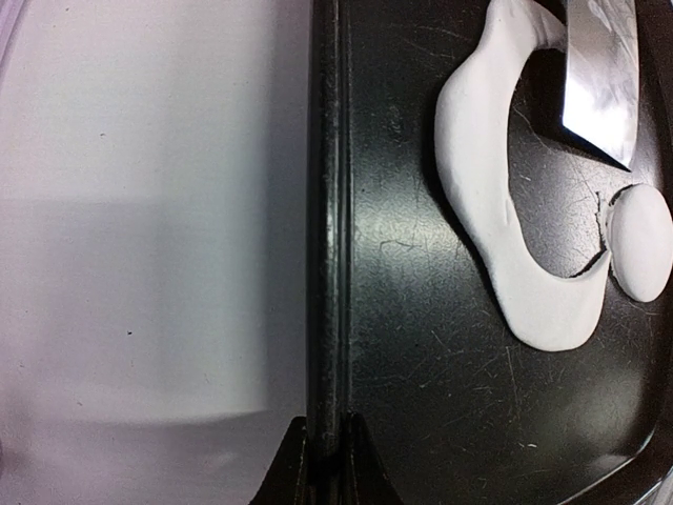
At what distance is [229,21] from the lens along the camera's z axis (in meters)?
0.097

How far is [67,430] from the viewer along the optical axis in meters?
0.087

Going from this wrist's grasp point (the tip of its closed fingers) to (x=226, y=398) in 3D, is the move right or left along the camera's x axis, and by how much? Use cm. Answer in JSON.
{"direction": "left", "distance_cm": 2.9}

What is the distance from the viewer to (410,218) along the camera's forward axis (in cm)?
10.4

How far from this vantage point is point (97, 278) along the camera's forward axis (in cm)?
9.0

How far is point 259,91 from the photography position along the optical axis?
99 mm

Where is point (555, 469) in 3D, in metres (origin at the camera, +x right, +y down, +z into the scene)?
(0.108, 0.105, 0.121)

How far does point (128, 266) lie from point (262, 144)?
0.172 feet

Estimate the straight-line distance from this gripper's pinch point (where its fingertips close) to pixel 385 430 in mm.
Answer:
23

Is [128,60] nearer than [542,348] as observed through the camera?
Yes

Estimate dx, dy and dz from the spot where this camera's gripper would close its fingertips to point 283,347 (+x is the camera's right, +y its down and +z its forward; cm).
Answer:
(-1.2, -2.3, 0.8)

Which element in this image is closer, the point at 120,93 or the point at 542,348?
the point at 120,93

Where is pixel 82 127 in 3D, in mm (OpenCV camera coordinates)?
(-75, -37, 89)

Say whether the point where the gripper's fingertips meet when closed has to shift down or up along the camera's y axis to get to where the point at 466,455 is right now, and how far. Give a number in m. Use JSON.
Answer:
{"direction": "down", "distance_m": 0.024}

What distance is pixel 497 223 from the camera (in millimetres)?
106

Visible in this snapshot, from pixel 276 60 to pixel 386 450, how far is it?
0.425 feet

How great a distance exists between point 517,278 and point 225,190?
98 mm

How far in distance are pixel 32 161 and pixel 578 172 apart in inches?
7.91

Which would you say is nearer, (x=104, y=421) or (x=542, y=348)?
(x=104, y=421)

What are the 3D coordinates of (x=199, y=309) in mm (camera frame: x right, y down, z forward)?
(-36, 18, 96)

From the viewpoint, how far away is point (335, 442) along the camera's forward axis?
0.077 m

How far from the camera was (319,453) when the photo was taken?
7.6 centimetres

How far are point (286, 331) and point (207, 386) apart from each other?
0.029 meters

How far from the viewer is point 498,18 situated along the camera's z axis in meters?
0.109

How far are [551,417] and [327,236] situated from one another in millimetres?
127
